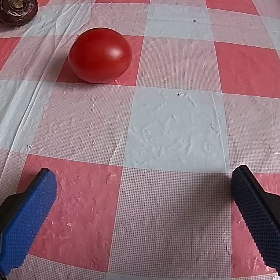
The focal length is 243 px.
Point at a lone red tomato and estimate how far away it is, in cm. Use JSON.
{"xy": [100, 55], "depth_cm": 14.1}
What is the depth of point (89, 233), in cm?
10.4
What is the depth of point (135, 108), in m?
0.148
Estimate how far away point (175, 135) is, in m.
0.136
